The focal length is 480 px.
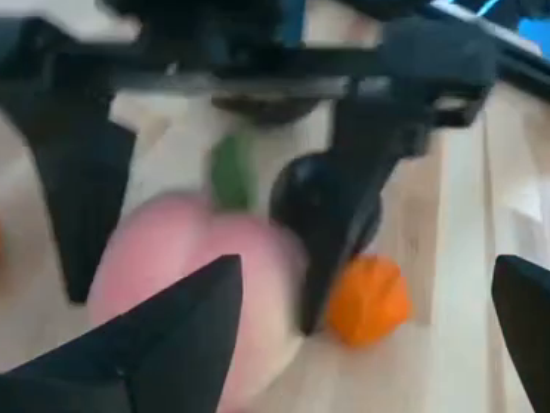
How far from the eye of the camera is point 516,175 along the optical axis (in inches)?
14.89

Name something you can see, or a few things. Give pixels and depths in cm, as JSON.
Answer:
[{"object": "peach", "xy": [257, 289], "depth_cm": 14.8}]

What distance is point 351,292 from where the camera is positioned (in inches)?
8.48

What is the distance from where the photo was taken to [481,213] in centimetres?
32.6

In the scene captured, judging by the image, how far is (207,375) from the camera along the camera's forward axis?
0.085m

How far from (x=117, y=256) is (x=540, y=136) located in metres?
0.426

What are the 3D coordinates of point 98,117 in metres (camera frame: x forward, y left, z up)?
(0.189, 0.066, 0.034)

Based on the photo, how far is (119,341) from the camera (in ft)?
0.223

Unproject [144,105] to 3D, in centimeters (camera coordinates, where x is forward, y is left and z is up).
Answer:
(30.2, 7.9, 6.2)

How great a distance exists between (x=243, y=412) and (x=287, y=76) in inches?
5.14

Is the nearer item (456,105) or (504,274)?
(504,274)

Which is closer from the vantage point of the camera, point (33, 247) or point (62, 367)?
point (62, 367)

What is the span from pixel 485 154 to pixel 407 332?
8.32 inches

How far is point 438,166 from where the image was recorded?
35.2 cm

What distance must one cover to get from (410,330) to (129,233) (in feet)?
0.494

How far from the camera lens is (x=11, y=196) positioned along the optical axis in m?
0.234

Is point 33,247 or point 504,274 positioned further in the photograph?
point 33,247

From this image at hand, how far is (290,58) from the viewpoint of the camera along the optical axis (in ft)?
0.522
